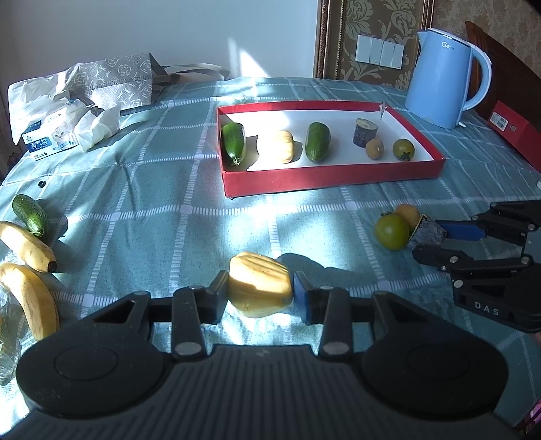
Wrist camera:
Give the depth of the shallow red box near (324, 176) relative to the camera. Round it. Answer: 27cm
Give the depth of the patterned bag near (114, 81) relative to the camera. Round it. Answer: 42cm
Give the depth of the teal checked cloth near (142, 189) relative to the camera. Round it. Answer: 28cm
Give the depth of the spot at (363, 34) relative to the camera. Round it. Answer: 57cm
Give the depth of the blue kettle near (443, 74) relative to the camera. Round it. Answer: 39cm
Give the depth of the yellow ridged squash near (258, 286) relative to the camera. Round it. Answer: 14cm
